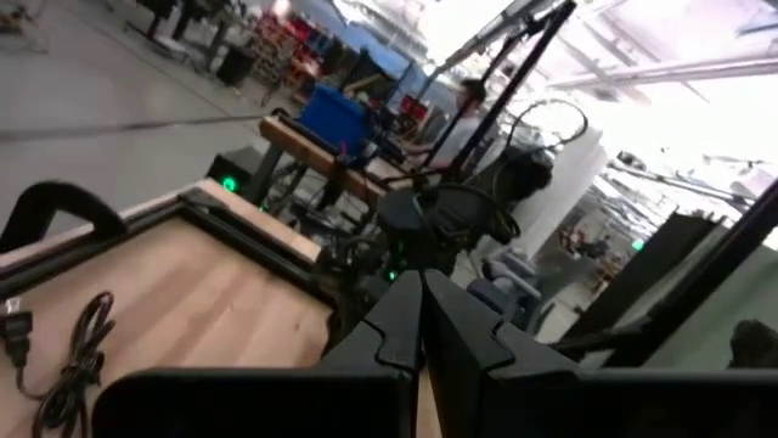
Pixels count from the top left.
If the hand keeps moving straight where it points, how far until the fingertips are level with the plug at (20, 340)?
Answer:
About 13.9 cm.
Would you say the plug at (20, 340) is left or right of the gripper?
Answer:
Left.
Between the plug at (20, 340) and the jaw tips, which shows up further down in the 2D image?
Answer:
The plug at (20, 340).
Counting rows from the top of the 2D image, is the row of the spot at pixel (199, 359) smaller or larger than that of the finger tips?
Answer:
Larger.
